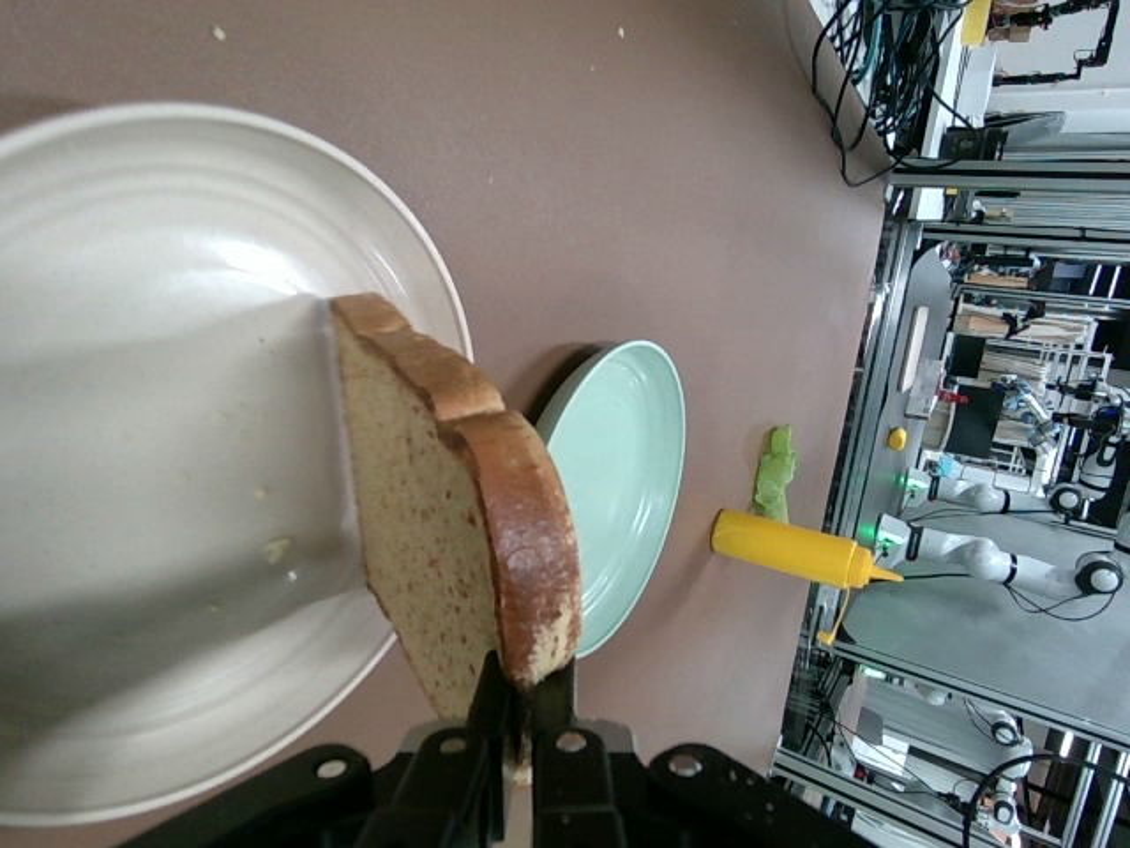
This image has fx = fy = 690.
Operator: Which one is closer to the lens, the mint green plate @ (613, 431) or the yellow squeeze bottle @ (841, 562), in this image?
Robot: mint green plate
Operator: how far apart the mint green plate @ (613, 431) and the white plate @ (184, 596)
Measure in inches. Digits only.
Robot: 11.2
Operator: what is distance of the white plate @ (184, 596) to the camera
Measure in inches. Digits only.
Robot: 8.2
